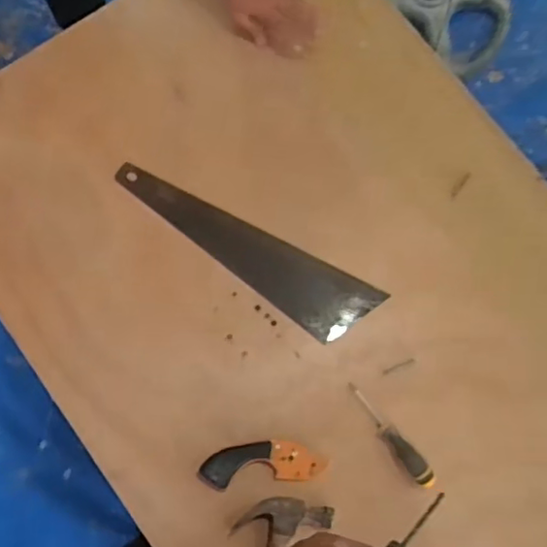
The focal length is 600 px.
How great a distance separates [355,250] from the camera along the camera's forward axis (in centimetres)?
93.1

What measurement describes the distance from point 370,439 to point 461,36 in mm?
1349

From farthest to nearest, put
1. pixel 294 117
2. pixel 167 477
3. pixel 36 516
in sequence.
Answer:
pixel 36 516 > pixel 294 117 > pixel 167 477

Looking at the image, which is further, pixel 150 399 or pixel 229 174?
pixel 229 174

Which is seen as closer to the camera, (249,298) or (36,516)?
(249,298)

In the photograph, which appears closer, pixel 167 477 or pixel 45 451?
pixel 167 477

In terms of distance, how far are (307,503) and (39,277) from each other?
0.498 meters

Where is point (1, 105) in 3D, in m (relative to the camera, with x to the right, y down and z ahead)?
(-0.416, -0.255, 0.935)

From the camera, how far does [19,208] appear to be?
89.7cm

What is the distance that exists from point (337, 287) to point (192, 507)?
0.364m

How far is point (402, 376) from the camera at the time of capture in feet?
2.847

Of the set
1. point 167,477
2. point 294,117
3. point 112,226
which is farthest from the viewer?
point 294,117

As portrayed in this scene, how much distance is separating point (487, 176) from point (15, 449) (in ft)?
4.042

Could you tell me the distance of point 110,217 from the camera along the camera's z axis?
905mm

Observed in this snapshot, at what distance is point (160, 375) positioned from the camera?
2.727 feet

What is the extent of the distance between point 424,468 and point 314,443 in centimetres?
14.8

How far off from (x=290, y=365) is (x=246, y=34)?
529 mm

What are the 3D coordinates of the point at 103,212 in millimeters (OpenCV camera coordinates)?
(-255, -90, 906)

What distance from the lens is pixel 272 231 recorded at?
3.160 ft

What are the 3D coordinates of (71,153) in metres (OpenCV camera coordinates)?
(-0.309, -0.182, 0.932)

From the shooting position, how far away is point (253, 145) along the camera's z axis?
986 mm

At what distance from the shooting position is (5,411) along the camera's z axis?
1.460 m

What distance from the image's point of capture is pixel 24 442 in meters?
1.445
